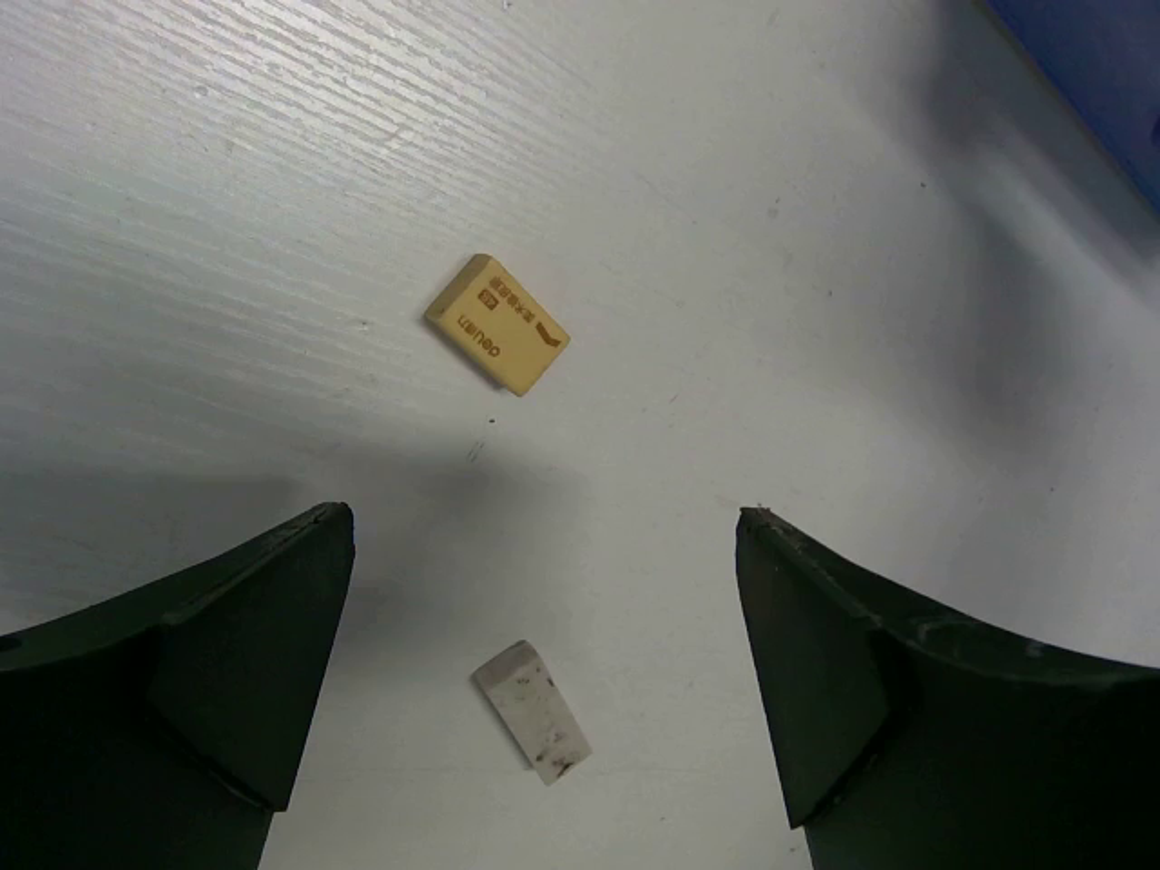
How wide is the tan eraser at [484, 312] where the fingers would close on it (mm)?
Around 22mm, I'd say.
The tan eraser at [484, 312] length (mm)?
Estimated 34mm.
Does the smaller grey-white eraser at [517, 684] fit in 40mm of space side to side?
Yes.
